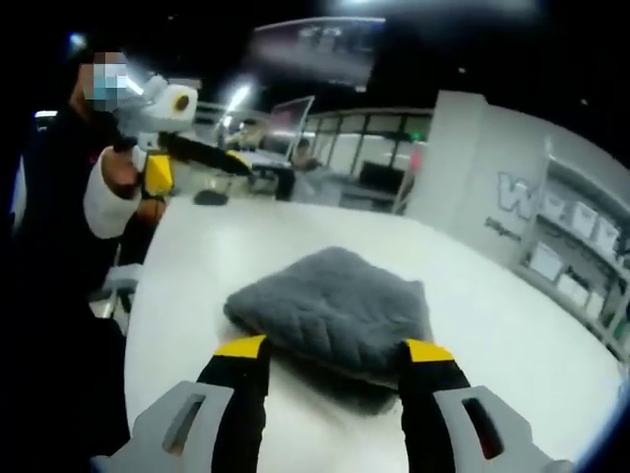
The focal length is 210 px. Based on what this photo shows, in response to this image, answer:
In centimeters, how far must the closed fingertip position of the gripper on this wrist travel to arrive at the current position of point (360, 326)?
1.7

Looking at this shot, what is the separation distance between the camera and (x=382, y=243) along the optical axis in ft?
1.808

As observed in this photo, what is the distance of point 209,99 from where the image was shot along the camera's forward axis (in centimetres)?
361.7

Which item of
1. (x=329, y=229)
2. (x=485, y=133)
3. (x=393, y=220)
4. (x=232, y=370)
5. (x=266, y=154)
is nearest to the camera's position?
(x=232, y=370)

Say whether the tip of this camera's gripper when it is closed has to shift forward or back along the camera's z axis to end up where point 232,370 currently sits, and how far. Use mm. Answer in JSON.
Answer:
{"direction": "back", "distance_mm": 59}

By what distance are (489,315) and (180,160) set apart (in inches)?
23.37

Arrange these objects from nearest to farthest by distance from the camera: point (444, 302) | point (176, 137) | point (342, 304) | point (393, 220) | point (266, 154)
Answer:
point (342, 304) → point (176, 137) → point (444, 302) → point (266, 154) → point (393, 220)

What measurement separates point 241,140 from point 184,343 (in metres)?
4.648

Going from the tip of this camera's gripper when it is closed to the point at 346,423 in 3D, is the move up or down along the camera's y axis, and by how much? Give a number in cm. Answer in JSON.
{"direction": "down", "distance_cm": 8.0}

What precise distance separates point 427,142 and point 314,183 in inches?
67.08

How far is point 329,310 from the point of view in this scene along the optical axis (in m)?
0.149

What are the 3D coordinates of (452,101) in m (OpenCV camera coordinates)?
(1.752, -2.025, 2.031)

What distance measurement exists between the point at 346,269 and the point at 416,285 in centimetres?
8.8

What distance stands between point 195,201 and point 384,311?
541mm

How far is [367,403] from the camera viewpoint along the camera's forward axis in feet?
0.443

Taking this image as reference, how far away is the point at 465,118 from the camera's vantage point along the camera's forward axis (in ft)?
6.408

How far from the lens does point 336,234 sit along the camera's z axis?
1.725 feet

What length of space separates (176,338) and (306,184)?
2.565 m

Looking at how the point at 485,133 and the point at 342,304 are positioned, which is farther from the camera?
the point at 485,133

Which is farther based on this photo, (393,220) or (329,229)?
(393,220)

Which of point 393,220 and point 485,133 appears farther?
point 485,133

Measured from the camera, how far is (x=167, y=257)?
9.28 inches

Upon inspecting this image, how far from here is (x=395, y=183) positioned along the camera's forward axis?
10.162 ft

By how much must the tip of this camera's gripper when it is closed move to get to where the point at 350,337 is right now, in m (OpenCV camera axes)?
(0.003, 0.003, -0.005)

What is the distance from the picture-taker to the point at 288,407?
4.70 inches

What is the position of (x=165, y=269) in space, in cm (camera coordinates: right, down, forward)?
(-21.3, 3.2, 21.3)

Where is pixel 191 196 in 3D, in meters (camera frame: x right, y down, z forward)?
(-0.409, -0.145, 0.520)
